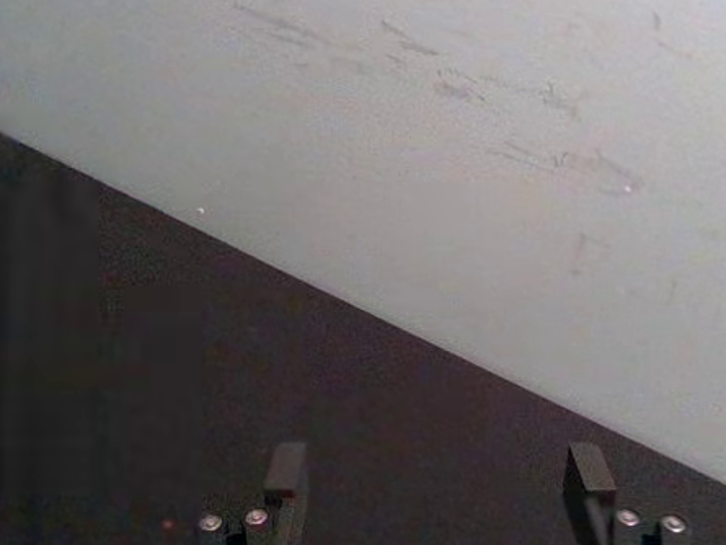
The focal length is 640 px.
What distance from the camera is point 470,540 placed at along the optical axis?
0.32 meters

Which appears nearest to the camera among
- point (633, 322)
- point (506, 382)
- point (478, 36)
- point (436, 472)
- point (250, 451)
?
point (250, 451)

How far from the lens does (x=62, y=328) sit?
35.1 centimetres

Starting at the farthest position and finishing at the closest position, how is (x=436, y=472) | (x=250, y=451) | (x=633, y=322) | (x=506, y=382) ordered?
(x=506, y=382) > (x=633, y=322) > (x=436, y=472) > (x=250, y=451)

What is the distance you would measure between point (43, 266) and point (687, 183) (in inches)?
14.97

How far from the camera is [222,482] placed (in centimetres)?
30.0

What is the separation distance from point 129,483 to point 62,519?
0.096 ft

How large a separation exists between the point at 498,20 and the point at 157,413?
282 mm

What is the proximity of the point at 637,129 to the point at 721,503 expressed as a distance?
0.25 m

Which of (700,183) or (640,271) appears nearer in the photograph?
(700,183)

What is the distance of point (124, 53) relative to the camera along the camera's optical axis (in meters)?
0.46

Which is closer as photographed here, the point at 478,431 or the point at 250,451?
the point at 250,451

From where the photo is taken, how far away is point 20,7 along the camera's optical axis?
0.47m

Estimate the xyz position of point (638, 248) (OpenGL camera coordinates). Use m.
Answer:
(0.170, 0.015, -0.385)

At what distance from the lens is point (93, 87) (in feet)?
1.55

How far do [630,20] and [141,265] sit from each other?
0.33 metres

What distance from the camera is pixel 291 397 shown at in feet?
1.18

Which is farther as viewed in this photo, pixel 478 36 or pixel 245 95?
pixel 245 95

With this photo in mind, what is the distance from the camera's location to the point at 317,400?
1.191ft

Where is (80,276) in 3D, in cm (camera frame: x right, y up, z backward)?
(-16.6, -0.2, -39.1)

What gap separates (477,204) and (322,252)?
11.8 cm

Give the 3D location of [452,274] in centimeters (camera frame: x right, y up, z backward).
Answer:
(6.1, -0.2, -43.3)

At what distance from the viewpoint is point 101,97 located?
0.47m
